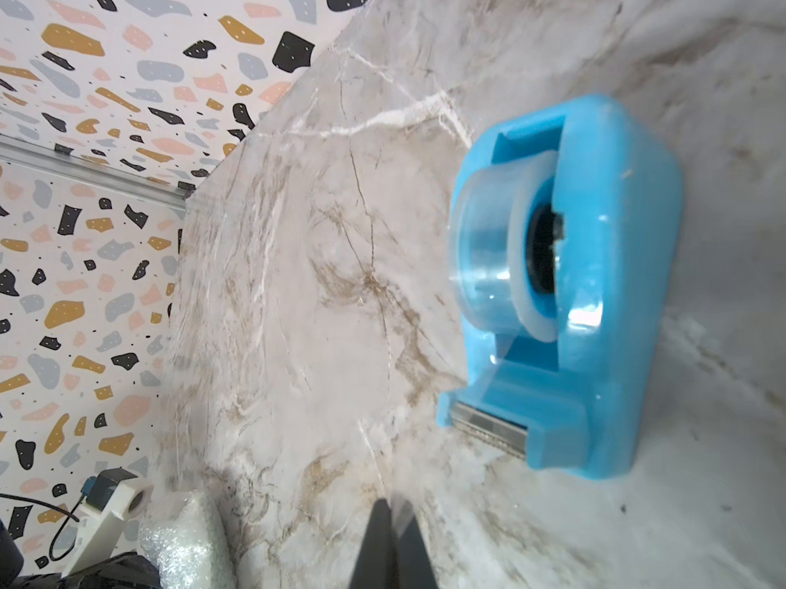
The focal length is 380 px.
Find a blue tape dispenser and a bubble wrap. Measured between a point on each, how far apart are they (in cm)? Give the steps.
Blue tape dispenser: pixel (564, 219), depth ≈ 9.3 cm
Bubble wrap: pixel (182, 537), depth ≈ 31.9 cm
Offset across the image ≈ 30.2 cm
Depth offset = 31.9 − 9.3 = 22.6 cm
Distance = √(offset across the image² + depth offset²) = √(30.2² + 22.6²) = 37.7 cm
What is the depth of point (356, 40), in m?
0.282
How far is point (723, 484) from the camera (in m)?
0.095
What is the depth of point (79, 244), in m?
0.700
